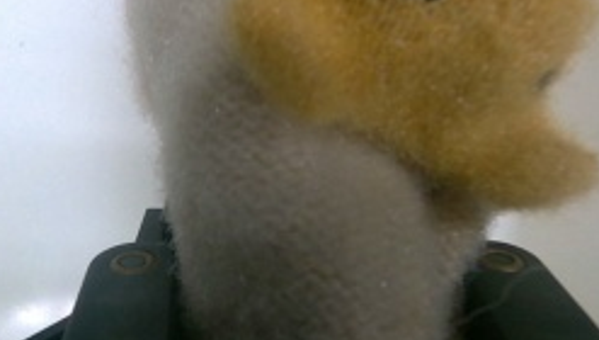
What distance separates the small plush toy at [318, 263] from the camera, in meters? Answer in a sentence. Measured from the camera, the small plush toy at [318, 263] is 0.064 m away.
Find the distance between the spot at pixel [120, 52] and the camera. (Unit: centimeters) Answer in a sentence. From where the picture was taken, the spot at pixel [120, 52] is about 15.7 cm away.
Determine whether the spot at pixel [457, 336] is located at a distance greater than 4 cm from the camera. yes
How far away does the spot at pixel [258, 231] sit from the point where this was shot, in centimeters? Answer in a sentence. The depth of the spot at pixel [258, 231] is 6.5 cm.
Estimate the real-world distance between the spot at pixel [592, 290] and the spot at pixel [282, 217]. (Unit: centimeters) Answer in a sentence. The straight-line distance between the spot at pixel [592, 290] and the spot at pixel [282, 217] is 18.2 cm.
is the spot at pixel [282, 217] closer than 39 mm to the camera no
